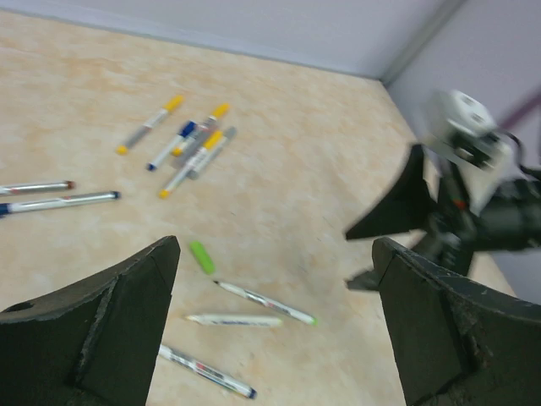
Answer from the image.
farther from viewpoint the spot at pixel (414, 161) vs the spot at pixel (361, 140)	The spot at pixel (361, 140)
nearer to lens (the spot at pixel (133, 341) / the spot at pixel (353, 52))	The spot at pixel (133, 341)
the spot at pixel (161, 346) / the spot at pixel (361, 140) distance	52.5 centimeters
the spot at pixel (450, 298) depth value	8.3 centimeters
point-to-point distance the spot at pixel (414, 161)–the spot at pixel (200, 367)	27.5 centimeters
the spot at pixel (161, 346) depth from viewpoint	31.5 centimeters
